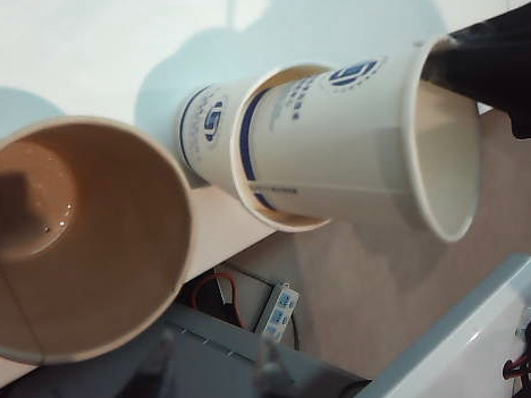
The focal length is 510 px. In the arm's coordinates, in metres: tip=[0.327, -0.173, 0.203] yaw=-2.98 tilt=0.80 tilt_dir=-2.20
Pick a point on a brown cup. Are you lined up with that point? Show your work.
Brown cup: at (65, 242)
Spot straight below the gripper: (19, 239)
Offset right in the picture ≈ 0.018 m
Offset up in the picture ≈ -0.002 m
Picture right, in the arm's axes = (cos(yaw), sin(yaw)) = (cos(-2.98), sin(-2.98)) = (-0.987, -0.161)
Picture up, in the arm's axes = (-sin(yaw), cos(yaw)) = (0.161, -0.987)
Move = offset right · picture right + offset up · picture up = 0.018 · (-0.987, -0.161) + (-0.002) · (0.161, -0.987) = (-0.018, -0.001) m
Goal = tip + move = (0.327, -0.173) + (-0.018, -0.001) = (0.309, -0.174) m
Length of the move = √((-0.018)² + (-0.001)²) = 0.018 m
Lined up (within 0.02 m)? 0.018 < 0.02, so yes
